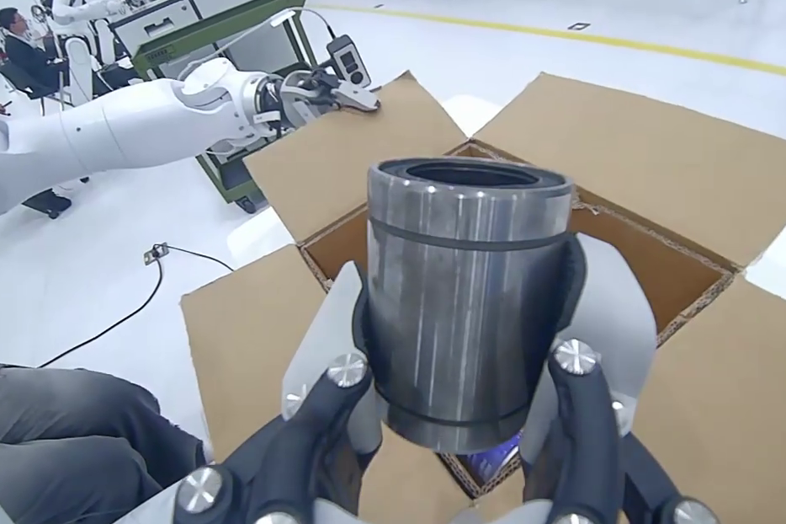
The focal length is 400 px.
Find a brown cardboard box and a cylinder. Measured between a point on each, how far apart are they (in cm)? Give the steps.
Brown cardboard box: at (778, 417), depth ≈ 20.0 cm
Cylinder: at (467, 241), depth ≈ 7.9 cm
Difference across the image ≈ 19.4 cm
Depth difference = 20.0 − 7.9 = 12.1 cm
Distance = √(difference across the image² + depth difference²) = √(19.4² + 12.1²) = 22.9 cm
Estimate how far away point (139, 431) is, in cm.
82.7
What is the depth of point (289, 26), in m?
1.740
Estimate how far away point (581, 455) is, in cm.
6.8
